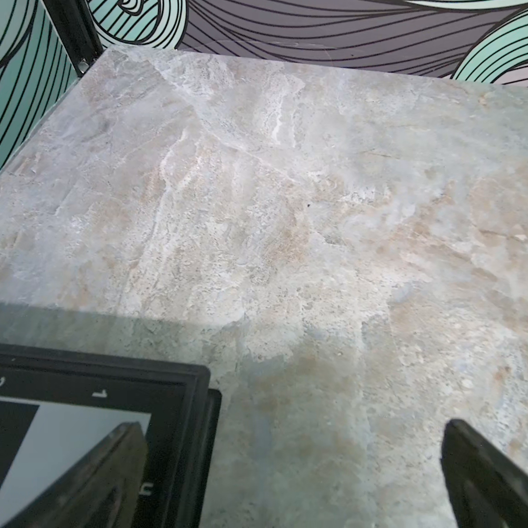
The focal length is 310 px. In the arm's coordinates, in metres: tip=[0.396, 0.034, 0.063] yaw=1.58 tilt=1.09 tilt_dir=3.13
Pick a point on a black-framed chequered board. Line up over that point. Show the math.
Black-framed chequered board: pixel (47, 374)
Spot straight below the gripper: (284, 453)
Error right in the image ≈ -0.091 m
Error up in the image ≈ 0.021 m
Image right, in the arm's axes = (cos(yaw), sin(yaw)) = (cos(1.58), sin(1.58)) = (-0.009, 1.000)
Image up, in the arm's axes = (-sin(yaw), cos(yaw)) = (-1.000, -0.009)
Move = error right × image right + error up × image up = -0.091 × (-0.009, 1.000) + 0.021 × (-1.000, -0.009) = (-0.020, -0.091) m
Target = tip + move = (0.396, 0.034) + (-0.020, -0.091) = (0.376, -0.057) m
Length of the move = √((-0.020)² + (-0.091)²) = 0.093 m
Lined up before moving (within 0.02 m)? 0.093 ≥ 0.02, so no
